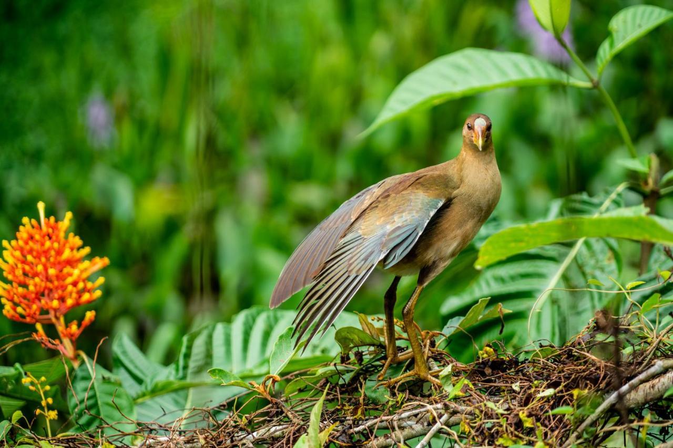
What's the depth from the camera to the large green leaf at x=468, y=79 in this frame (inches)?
Roughly 40.7in.

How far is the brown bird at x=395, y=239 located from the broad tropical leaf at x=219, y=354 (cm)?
Straight line: 23.1cm.

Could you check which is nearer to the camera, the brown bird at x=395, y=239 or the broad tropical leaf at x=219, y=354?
The brown bird is closer.

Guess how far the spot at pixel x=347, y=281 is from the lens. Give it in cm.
About 88.0cm from the camera.

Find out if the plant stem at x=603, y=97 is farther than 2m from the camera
no

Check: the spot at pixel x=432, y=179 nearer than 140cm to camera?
yes

